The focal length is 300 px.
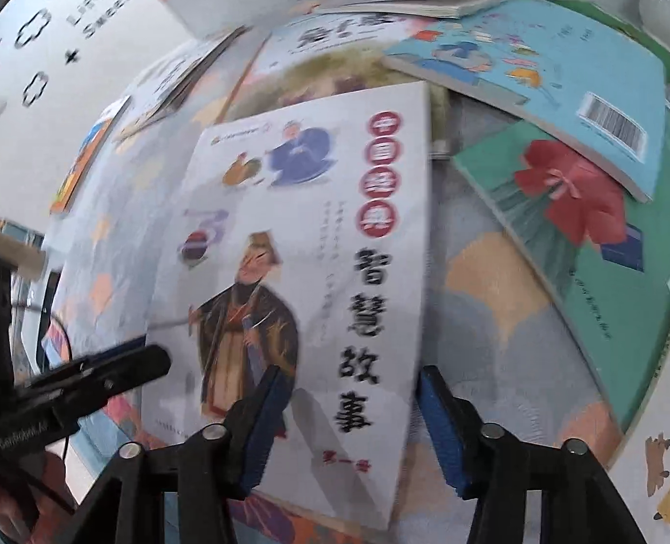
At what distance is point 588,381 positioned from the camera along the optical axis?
8.9 cm

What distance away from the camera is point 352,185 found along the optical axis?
0.506ft

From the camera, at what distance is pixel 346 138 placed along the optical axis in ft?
0.54

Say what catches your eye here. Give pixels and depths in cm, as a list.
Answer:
- red flower (577,224): 10.3 cm

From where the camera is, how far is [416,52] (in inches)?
6.41

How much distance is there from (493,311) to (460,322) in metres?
0.02

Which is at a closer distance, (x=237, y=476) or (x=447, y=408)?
(x=237, y=476)

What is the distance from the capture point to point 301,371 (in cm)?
13.6

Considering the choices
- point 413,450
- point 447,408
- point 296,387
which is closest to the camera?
point 447,408

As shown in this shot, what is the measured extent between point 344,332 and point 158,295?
0.15m

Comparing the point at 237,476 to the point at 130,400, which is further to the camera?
the point at 130,400

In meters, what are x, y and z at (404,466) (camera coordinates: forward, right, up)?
(0.108, 0.030, -0.084)

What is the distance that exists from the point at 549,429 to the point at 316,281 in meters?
0.13

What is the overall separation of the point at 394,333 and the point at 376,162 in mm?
89

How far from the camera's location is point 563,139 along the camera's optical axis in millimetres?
114

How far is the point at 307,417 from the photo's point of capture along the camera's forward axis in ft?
0.42

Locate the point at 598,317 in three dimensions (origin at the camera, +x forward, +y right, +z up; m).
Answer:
(0.090, 0.112, -0.017)

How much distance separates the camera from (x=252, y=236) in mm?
171
